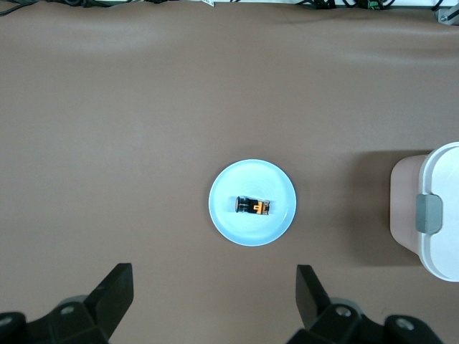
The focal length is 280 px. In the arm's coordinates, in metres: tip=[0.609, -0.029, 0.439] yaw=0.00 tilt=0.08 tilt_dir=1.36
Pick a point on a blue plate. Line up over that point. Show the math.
Blue plate: pixel (259, 179)
Where the gripper would land: (224, 201)
Error right in the picture ≈ 0.076 m
Error up in the picture ≈ 0.046 m
Picture right, in the arm's axes = (cos(yaw), sin(yaw)) = (cos(0.00), sin(0.00)) = (1.000, 0.000)
Picture up, in the arm's axes = (-sin(yaw), cos(yaw)) = (0.000, 1.000)
Move = error right · picture right + error up · picture up = 0.076 · (1.000, 0.000) + 0.046 · (0.000, 1.000) = (0.076, 0.046) m
Target = tip + move = (0.609, -0.029) + (0.076, 0.046) = (0.685, 0.017) m
Length of the move = √(0.076² + 0.046²) = 0.089 m
Already lined up (within 0.02 m)? 0.089 ≥ 0.02, so no
